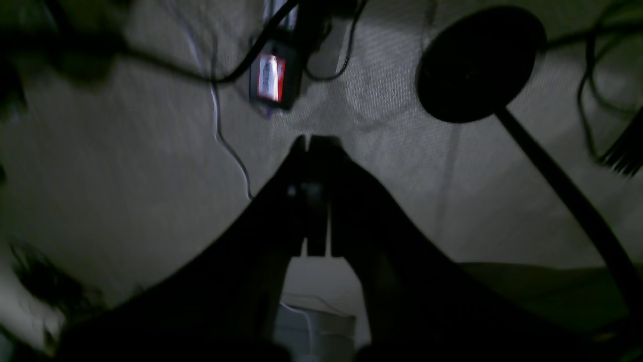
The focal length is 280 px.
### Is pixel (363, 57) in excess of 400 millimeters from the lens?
no

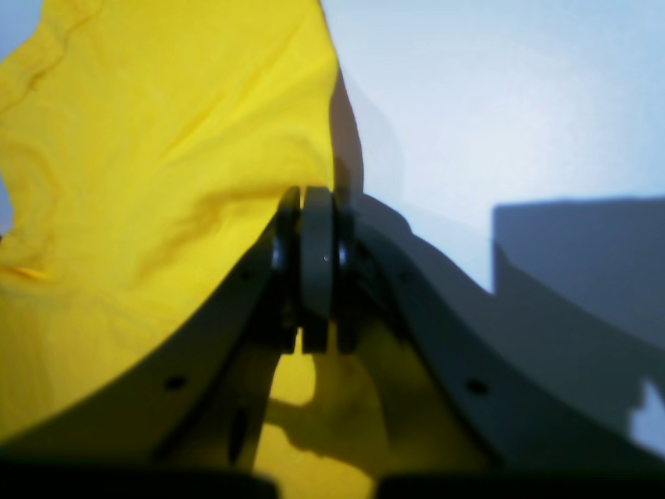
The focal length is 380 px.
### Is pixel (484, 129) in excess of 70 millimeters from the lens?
yes

